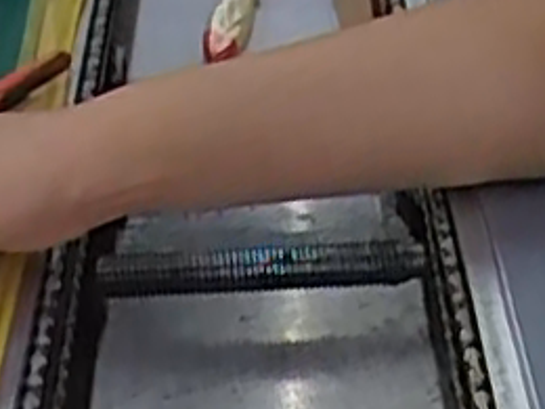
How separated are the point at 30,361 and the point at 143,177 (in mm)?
75

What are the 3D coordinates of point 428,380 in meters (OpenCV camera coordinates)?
(0.068, 0.077, 0.541)

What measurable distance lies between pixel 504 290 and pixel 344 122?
79 mm

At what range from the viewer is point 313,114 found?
1.403 feet

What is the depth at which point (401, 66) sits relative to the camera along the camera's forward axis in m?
0.437

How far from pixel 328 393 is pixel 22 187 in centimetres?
20.3

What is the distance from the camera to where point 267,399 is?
1.758 feet

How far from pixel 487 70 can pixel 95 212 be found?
0.485 ft

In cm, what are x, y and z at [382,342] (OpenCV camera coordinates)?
(5.0, 6.3, 56.4)

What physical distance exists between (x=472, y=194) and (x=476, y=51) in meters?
0.054

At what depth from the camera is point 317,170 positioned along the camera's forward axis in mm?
440

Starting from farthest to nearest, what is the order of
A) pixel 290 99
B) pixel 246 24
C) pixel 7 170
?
pixel 246 24
pixel 290 99
pixel 7 170

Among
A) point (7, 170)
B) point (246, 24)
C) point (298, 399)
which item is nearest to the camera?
point (7, 170)

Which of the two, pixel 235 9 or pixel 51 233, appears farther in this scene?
pixel 235 9

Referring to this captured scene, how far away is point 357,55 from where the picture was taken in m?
0.440

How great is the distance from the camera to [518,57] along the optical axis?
17.21 inches

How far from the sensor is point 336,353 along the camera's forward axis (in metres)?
0.561

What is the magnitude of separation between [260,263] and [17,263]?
14.5cm

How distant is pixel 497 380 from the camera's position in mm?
392

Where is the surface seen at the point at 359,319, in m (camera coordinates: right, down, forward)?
(0.041, 0.054, 0.577)

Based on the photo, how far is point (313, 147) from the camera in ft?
1.414

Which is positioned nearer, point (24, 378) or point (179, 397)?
point (24, 378)

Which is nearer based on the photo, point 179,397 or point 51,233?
point 51,233
